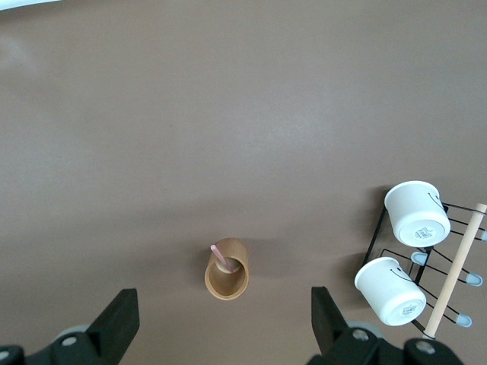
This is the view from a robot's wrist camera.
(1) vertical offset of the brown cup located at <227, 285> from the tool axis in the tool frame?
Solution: down: 0.186 meters
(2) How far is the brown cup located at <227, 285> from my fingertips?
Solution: 0.434 meters
